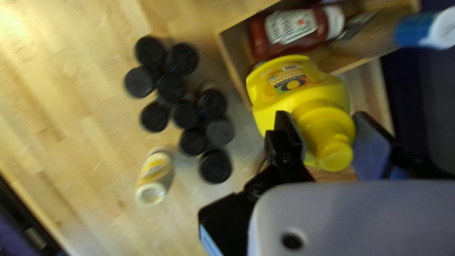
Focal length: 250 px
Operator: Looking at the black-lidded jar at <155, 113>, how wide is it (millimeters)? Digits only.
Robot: 42
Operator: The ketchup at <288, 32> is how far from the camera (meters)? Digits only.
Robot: 0.396
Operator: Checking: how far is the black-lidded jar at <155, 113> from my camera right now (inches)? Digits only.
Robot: 14.8
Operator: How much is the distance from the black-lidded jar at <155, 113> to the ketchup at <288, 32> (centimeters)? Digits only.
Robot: 24.4
